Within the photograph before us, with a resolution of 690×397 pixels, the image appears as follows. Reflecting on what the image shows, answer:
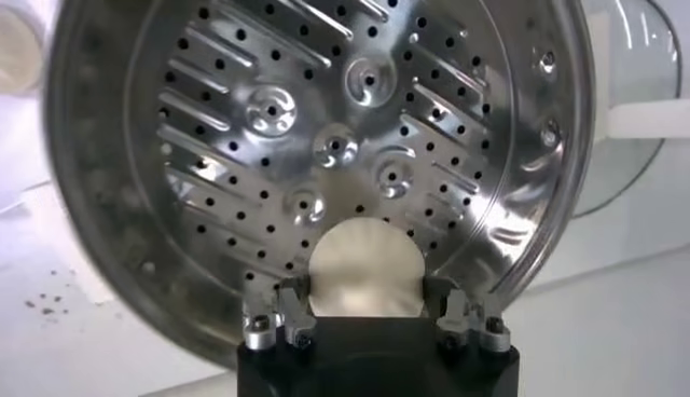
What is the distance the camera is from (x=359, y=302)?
21.6 centimetres

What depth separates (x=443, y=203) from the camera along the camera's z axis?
28.6cm

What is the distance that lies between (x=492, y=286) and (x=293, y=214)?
6.05 inches

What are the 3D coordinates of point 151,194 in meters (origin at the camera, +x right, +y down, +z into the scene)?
(-0.140, -0.004, 0.250)

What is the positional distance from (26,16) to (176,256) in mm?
263

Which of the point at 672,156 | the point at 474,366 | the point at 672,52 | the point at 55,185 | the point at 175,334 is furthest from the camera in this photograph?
the point at 672,156

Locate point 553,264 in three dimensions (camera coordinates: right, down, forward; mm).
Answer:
(300, 95, 514)

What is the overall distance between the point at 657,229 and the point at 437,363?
0.583 m

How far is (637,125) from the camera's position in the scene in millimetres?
378

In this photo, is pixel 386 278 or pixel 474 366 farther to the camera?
pixel 386 278

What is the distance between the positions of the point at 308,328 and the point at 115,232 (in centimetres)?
14.0

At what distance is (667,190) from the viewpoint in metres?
0.508

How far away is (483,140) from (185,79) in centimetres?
22.0

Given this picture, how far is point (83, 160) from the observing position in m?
0.193

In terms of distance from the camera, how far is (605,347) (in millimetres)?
414

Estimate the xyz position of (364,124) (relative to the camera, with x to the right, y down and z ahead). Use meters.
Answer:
(0.012, -0.055, 0.259)

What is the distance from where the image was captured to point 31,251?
1.284 feet

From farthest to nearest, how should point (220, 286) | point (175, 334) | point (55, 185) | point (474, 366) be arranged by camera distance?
point (220, 286), point (175, 334), point (55, 185), point (474, 366)

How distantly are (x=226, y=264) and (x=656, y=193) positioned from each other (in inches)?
23.20

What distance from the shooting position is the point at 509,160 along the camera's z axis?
277 mm

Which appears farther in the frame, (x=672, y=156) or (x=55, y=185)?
(x=672, y=156)

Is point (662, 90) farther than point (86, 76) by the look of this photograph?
Yes

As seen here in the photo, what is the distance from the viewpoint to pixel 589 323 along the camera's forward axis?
1.482ft
